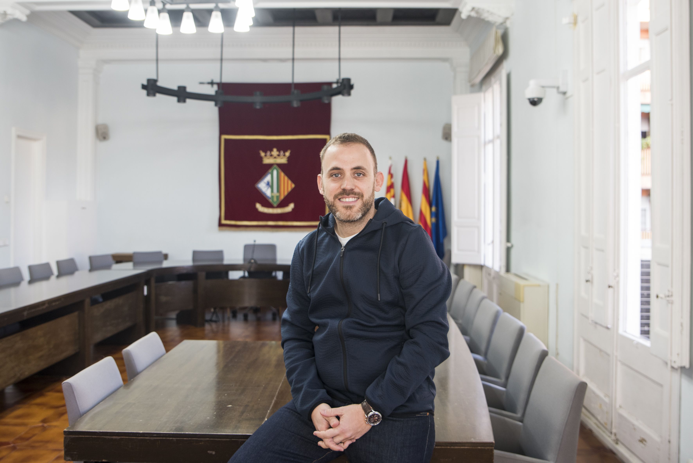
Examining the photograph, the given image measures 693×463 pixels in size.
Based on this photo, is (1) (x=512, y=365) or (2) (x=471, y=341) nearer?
(1) (x=512, y=365)

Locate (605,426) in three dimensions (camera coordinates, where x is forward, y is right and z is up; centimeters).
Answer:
(303, 160, -121)

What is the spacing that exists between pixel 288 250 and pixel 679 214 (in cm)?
645

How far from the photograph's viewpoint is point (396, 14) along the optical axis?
7312 mm

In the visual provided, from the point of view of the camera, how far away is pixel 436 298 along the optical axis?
141 centimetres

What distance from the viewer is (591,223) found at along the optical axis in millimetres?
3232

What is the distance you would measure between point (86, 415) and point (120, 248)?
7323 millimetres

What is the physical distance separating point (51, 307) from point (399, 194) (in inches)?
215

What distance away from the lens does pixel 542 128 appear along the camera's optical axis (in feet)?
14.0

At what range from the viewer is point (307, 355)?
157 centimetres

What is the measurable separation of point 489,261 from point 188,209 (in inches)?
196

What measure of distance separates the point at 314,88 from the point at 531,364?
6650mm

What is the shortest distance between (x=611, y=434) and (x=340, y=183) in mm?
2554

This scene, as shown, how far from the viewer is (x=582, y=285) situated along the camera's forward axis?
3.42 meters

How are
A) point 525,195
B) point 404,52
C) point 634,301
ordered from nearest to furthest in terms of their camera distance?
point 634,301, point 525,195, point 404,52

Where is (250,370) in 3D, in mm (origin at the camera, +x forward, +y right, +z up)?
(2191, -431, -620)

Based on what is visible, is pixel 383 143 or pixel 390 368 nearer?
pixel 390 368

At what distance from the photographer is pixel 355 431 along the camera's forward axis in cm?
136

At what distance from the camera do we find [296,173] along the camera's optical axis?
801cm

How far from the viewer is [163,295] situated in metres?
5.88

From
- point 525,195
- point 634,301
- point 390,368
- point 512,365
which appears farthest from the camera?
point 525,195

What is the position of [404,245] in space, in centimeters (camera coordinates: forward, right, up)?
(146, 17, -4)
